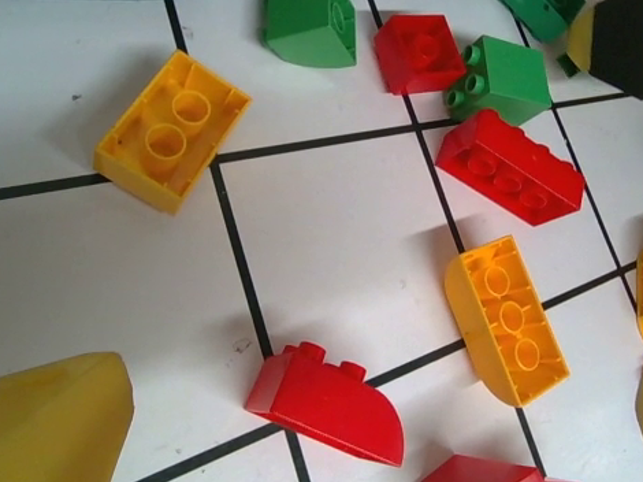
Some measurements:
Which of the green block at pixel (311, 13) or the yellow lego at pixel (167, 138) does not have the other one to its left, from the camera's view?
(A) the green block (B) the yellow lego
B
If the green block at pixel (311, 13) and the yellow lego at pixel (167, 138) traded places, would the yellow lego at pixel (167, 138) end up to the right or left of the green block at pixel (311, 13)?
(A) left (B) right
B
